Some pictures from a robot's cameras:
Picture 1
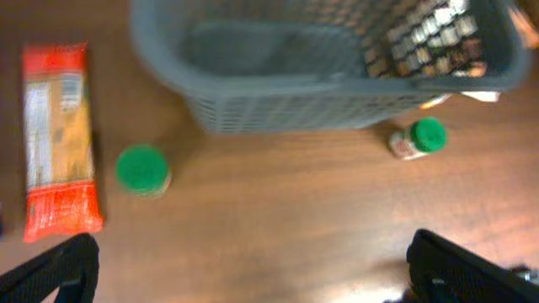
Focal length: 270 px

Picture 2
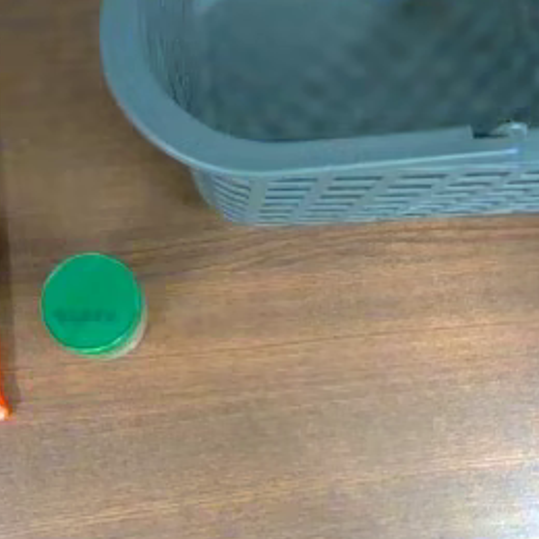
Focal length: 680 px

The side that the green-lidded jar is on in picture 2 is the left.
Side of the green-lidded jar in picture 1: left.
